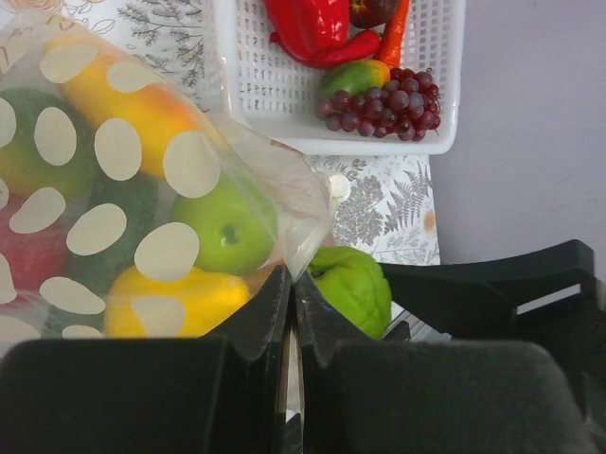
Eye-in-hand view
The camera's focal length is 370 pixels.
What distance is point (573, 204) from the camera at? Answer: 22.1 in.
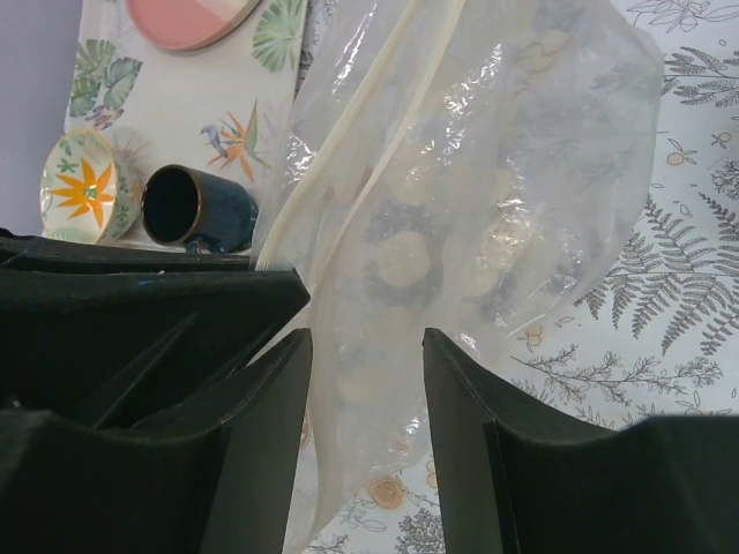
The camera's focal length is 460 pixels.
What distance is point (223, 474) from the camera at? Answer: 2.5 in.
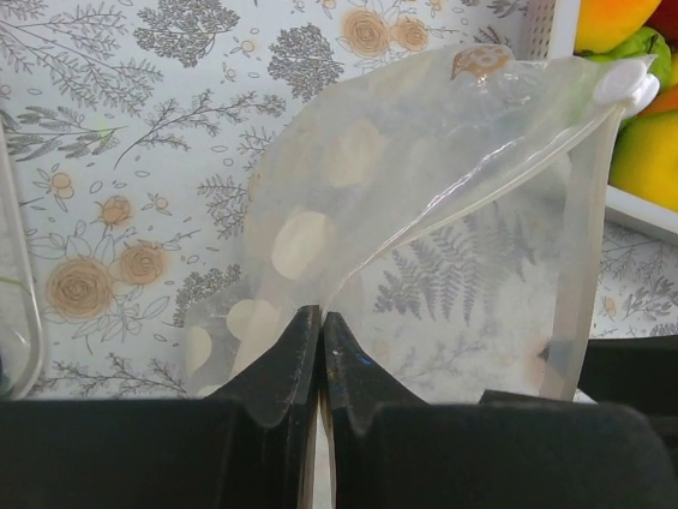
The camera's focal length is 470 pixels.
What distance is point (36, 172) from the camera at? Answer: 11.7 in.
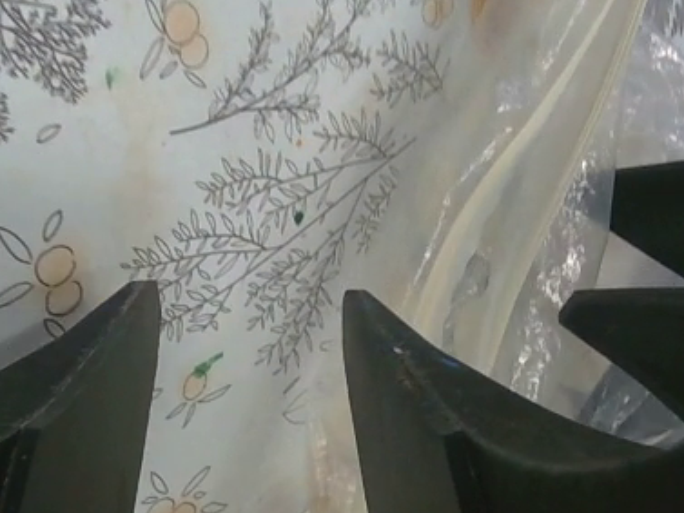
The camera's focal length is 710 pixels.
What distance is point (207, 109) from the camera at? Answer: 6.6 in.
